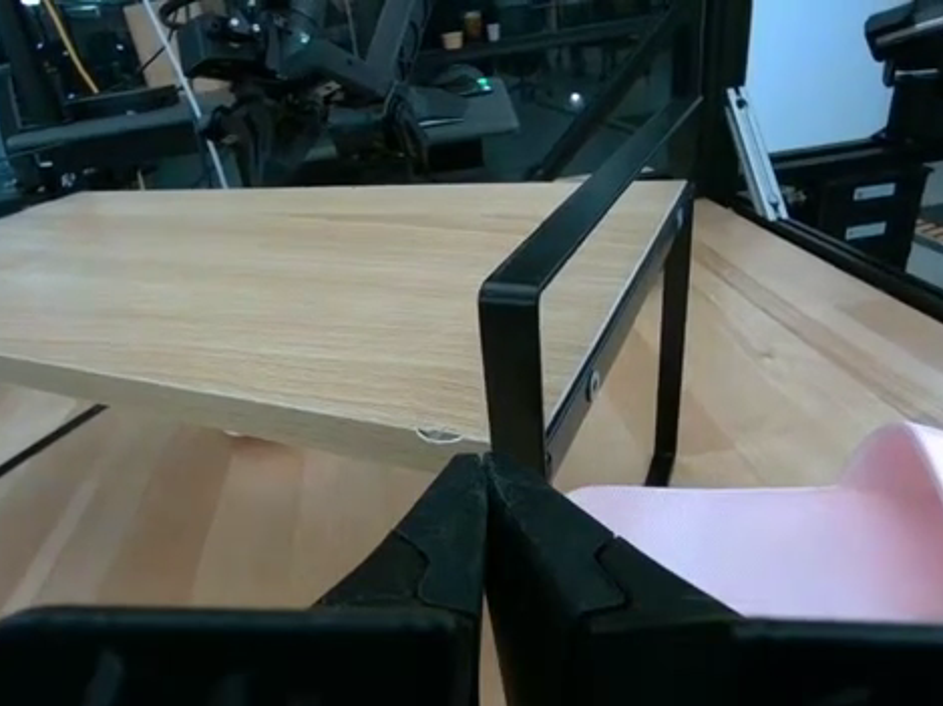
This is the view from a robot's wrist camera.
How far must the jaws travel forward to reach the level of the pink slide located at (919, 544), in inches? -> 3.9 inches
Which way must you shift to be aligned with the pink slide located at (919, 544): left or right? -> right
